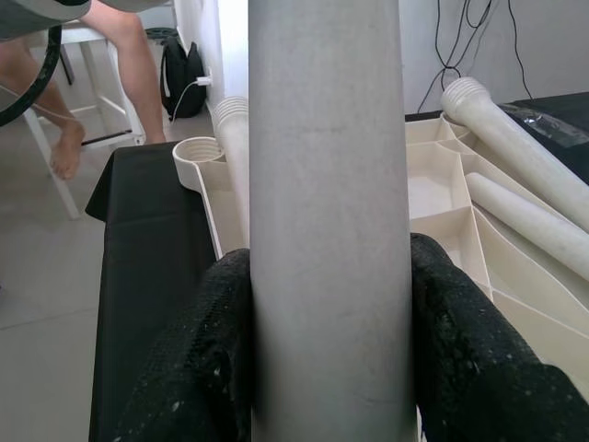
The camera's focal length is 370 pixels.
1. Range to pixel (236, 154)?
32.5 centimeters from the camera.
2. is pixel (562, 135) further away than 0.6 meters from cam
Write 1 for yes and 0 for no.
0
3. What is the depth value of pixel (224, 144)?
About 34.3 centimeters.
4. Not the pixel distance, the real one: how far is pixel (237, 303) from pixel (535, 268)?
roughly 24.7 centimeters
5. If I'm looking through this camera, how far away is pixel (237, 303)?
Roughly 7.2 centimeters.
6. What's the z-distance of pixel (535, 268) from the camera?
Its depth is about 24.8 centimeters.
